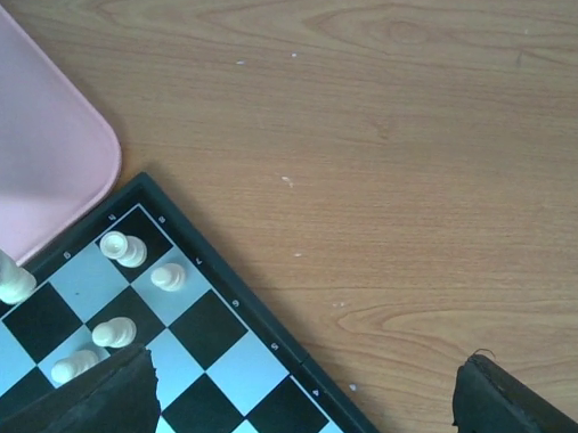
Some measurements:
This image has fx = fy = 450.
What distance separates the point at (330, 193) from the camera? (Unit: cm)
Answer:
Somewhere near 27.7 cm.
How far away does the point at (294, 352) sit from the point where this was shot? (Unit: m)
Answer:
Its depth is about 0.243 m.
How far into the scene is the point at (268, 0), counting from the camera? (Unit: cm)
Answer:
I'd estimate 30.2 cm.
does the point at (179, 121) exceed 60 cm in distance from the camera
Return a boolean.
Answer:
False
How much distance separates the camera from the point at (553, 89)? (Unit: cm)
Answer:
Estimated at 29.2 cm.
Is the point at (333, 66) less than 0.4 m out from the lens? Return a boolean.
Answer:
True
